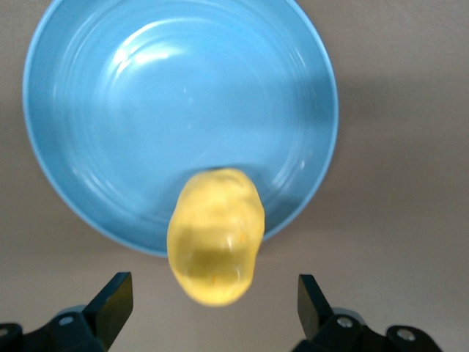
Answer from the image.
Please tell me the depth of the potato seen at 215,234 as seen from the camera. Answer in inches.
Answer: 6.9
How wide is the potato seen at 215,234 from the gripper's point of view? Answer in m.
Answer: 0.063
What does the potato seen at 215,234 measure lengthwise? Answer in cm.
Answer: 9.3
